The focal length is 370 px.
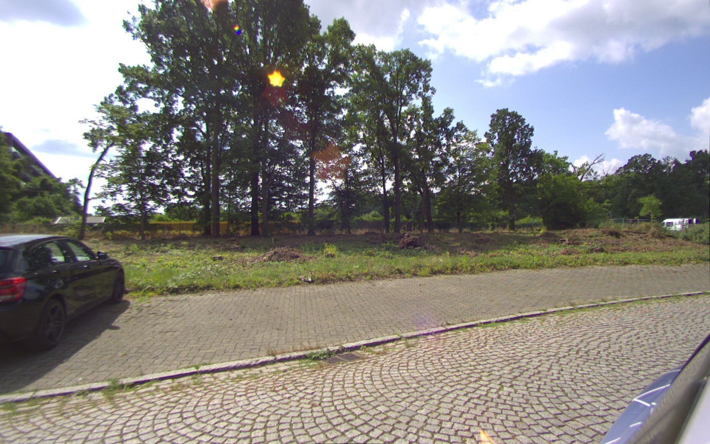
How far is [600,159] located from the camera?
76.1m

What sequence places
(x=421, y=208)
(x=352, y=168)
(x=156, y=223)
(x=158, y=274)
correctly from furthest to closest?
(x=421, y=208)
(x=352, y=168)
(x=156, y=223)
(x=158, y=274)

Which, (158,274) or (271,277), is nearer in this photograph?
(158,274)

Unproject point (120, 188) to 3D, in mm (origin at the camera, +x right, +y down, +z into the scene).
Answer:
(-23120, -2868, 36927)

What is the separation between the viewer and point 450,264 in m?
12.0

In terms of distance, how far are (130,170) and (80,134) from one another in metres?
10.1

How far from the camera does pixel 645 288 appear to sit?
30.3 feet

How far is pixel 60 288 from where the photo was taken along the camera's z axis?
4.67 meters

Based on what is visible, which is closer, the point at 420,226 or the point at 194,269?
the point at 194,269

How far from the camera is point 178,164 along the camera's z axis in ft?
142

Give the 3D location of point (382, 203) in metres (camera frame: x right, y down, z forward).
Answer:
(4.47, -1.91, 50.52)

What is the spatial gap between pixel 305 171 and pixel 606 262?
112 feet

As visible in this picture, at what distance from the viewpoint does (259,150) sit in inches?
1377

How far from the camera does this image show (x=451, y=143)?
54131 millimetres

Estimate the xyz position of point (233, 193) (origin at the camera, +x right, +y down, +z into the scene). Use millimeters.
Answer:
(-11913, -2365, 37584)

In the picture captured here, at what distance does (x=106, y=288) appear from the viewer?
266 inches

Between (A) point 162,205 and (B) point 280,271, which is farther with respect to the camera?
(A) point 162,205

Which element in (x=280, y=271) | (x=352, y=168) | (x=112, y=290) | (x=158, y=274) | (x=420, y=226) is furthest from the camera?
(x=420, y=226)

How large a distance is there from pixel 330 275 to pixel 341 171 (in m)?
32.3

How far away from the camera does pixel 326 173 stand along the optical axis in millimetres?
42431

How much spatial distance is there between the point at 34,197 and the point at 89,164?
116 ft

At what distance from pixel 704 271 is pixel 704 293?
4744mm

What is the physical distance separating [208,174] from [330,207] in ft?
46.9
